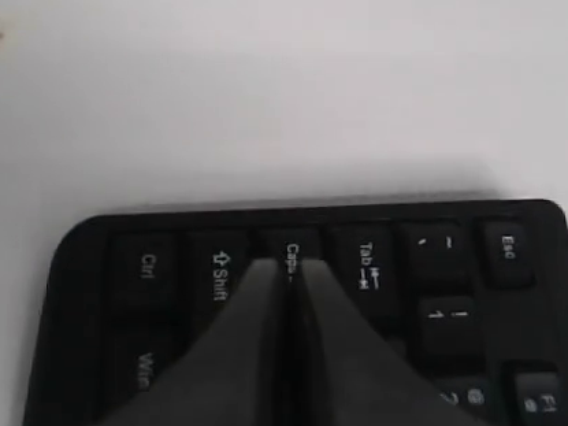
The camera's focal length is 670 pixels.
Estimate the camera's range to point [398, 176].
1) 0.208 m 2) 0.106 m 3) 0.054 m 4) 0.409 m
1) 0.208 m
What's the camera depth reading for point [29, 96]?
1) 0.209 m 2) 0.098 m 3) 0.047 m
1) 0.209 m
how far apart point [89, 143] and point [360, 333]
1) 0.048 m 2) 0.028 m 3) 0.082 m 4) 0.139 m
4) 0.139 m
